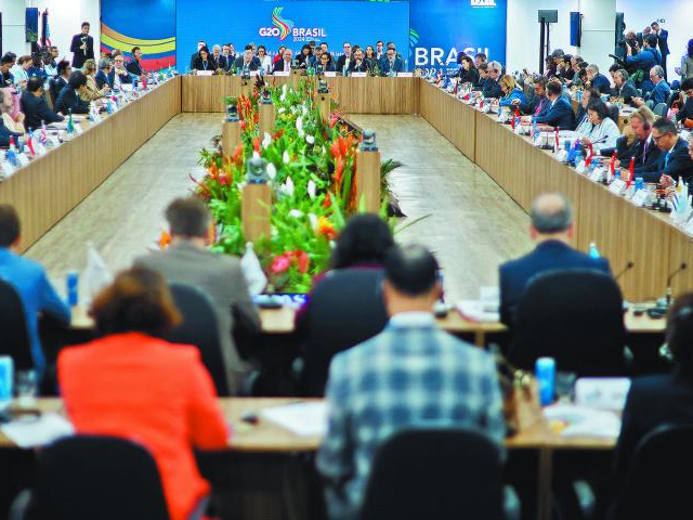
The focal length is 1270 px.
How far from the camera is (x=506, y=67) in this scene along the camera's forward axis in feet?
78.7

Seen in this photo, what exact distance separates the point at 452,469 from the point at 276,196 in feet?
15.2

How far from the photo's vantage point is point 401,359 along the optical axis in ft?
8.45

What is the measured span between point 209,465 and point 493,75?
13.8 meters

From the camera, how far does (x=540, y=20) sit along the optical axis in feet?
71.6

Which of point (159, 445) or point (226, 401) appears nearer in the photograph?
point (159, 445)

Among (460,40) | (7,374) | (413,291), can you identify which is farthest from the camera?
(460,40)

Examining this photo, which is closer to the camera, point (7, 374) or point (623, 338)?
point (7, 374)

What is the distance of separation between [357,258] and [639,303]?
1506mm

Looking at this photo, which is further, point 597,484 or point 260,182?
point 260,182

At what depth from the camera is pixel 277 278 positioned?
558 cm

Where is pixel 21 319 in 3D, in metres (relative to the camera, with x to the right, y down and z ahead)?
(-1.04, 0.19, 4.05)

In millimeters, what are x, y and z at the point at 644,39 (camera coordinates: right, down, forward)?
(4665, -3449, 20088)

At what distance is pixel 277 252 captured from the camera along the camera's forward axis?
576 cm

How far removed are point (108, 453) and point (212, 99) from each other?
1744 cm

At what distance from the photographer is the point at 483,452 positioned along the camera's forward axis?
242 cm

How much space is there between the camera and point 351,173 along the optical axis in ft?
24.3

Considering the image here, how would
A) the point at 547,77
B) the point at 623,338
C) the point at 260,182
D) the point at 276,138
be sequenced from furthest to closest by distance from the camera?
1. the point at 547,77
2. the point at 276,138
3. the point at 260,182
4. the point at 623,338

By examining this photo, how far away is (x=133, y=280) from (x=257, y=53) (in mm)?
17942

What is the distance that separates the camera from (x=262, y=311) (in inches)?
194

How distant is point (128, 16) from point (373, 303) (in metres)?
20.5

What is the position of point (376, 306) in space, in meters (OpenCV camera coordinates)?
(0.10, 0.15, 4.08)

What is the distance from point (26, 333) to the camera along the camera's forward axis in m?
4.07
